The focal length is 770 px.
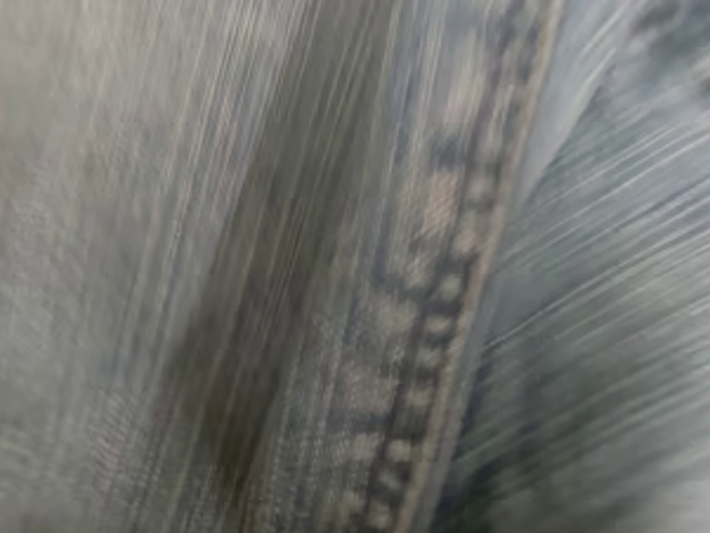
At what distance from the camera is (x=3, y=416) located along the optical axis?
0.106 meters

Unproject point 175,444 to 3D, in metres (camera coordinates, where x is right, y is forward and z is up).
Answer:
(-0.026, 0.106, -0.026)

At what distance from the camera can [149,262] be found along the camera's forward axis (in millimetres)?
106

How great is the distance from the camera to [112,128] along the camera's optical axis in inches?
4.21

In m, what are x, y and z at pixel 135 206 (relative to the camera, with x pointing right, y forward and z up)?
(-0.031, 0.107, 0.009)

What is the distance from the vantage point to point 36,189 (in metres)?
0.107

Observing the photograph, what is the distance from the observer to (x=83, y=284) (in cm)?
10.6

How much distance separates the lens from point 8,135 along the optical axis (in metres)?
0.107

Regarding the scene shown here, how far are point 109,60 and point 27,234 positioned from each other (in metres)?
0.028

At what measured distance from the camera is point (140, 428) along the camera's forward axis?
0.106m

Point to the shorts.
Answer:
[430, 321]

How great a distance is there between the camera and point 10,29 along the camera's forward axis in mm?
108

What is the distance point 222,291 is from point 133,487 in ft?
0.103

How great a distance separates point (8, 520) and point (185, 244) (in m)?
0.049
